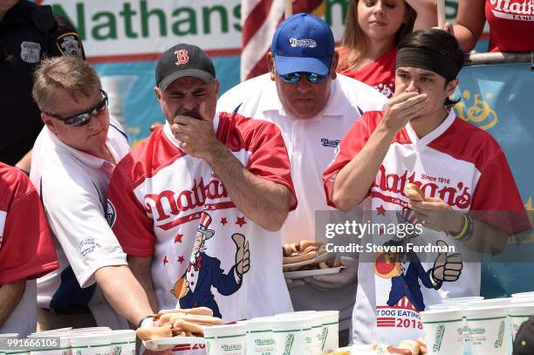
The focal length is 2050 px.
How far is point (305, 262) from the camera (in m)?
8.391
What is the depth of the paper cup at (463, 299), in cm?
661.9
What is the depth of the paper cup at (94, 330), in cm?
662.9
